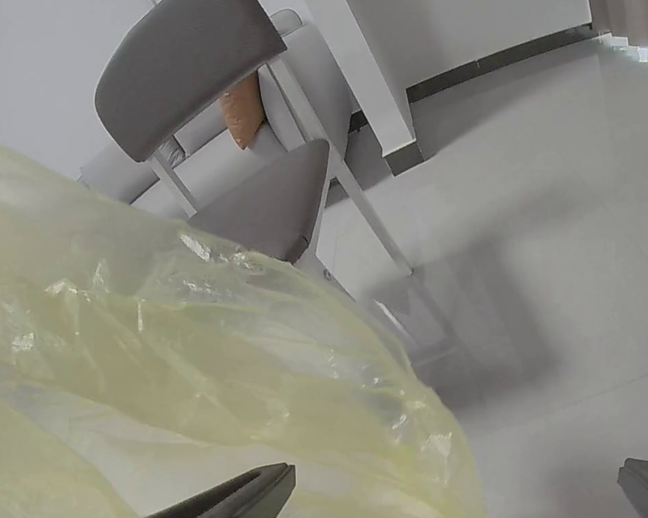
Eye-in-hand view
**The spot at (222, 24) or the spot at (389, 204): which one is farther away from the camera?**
The spot at (389, 204).

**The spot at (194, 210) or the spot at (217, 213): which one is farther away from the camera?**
The spot at (194, 210).

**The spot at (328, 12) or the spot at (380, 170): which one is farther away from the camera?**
The spot at (380, 170).

